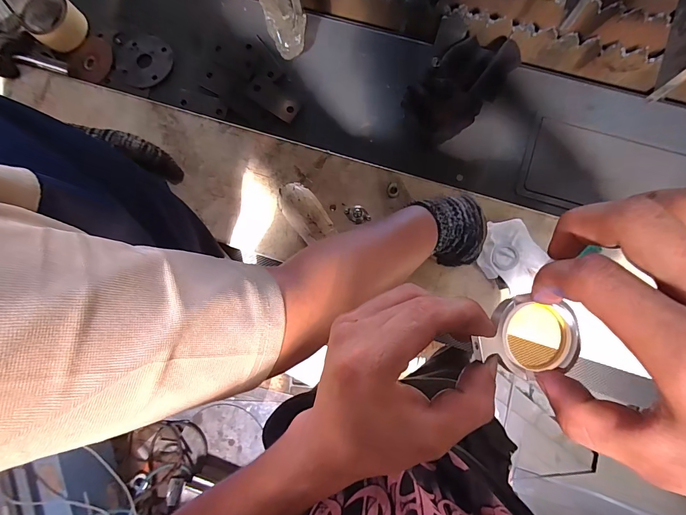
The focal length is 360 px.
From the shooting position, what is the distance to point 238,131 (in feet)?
2.136

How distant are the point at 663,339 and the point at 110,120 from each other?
82.5 cm

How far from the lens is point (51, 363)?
0.558 ft

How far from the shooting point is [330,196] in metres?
0.629

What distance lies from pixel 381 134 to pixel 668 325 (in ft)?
1.943

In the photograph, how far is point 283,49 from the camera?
2.041 ft

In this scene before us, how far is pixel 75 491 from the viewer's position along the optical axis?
1.237 metres

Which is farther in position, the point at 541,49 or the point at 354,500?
the point at 541,49

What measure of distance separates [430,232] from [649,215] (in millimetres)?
295

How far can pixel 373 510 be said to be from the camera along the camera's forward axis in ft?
0.972

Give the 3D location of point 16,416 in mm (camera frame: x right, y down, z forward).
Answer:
(-148, 72, 165)

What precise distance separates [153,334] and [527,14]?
0.885m

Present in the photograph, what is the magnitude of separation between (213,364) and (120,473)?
1608 mm

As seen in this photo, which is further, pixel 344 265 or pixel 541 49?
pixel 541 49

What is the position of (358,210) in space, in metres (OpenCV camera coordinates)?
(0.026, -0.079, 0.613)

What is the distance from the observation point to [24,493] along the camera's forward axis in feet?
3.864

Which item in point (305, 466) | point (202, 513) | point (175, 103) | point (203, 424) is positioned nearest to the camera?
point (305, 466)

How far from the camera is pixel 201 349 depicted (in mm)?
226

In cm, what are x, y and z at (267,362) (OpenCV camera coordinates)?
(-5.5, 7.6, 26.4)

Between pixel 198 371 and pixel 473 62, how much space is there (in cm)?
66.7

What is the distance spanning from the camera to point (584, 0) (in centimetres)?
47.9

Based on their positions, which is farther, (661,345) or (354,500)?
(354,500)

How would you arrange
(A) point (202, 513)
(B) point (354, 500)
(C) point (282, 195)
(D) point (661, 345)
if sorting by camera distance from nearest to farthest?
(D) point (661, 345)
(A) point (202, 513)
(B) point (354, 500)
(C) point (282, 195)
